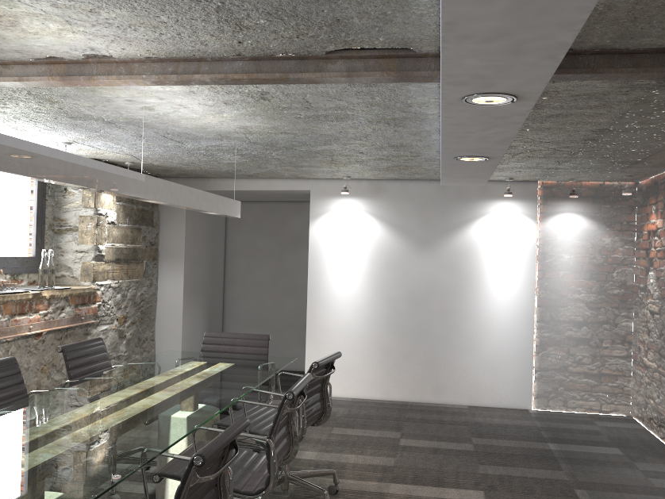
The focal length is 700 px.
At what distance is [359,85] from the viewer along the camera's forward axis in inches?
122

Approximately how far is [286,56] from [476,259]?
4.42 m

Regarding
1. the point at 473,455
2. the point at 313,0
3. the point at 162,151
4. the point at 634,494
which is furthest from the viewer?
the point at 162,151

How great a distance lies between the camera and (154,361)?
14.2 feet

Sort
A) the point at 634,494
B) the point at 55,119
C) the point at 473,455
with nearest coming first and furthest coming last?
the point at 634,494, the point at 55,119, the point at 473,455

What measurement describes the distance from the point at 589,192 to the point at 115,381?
9.72ft

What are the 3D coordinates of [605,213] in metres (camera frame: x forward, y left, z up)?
(3.87, -1.49, 0.19)

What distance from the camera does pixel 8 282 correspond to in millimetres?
5320

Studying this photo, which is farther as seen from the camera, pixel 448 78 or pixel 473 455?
pixel 473 455

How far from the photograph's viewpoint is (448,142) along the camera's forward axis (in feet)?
12.3

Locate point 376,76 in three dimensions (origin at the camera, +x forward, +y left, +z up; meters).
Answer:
(2.61, -0.16, 0.64)

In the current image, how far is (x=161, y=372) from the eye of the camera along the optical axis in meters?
3.93

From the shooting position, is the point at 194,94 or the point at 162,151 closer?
the point at 194,94

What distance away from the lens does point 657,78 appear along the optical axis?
2526mm

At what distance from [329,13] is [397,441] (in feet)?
12.7

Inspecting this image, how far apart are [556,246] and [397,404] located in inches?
86.9

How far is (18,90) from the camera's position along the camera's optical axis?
11.2 feet

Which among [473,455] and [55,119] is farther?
[473,455]

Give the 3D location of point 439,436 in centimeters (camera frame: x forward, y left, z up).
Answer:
(552, -83, -146)

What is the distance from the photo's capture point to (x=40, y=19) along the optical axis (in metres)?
2.32

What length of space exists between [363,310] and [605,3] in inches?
198

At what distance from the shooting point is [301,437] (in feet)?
12.1

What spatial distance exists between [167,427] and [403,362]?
4.35 m
